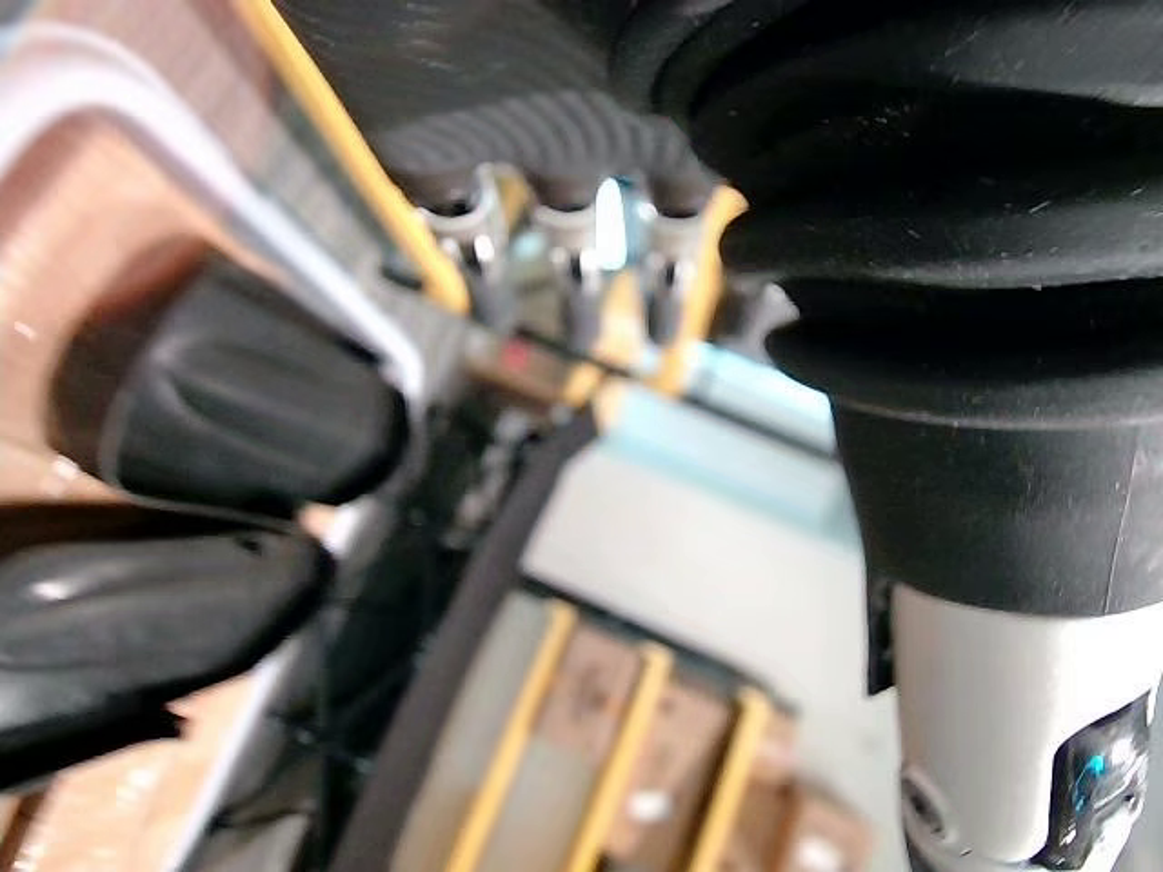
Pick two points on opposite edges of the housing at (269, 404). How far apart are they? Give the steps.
Physical span ~ 13.1 cm
Edge pixels: (205, 504), (321, 324)
Apparent span = sqrt((321 - 205)**2 + (504 - 324)**2) = 214 px
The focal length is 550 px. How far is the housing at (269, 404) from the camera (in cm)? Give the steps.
Distance = focal length * physical span / apparent span = 550 * 13.1 / 214 = 33.7 cm
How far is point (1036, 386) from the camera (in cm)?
7.1
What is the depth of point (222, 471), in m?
0.333
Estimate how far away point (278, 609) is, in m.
0.434
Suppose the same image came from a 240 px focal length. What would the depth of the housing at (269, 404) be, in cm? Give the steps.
Distance = focal length * physical span / apparent span = 240 * 13.1 / 214 = 14.7 cm
